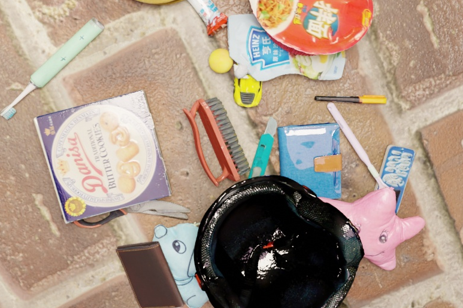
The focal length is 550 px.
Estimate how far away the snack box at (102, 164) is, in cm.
90.0
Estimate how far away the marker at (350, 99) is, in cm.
93.5
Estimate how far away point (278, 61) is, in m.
0.872
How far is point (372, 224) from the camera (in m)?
0.896
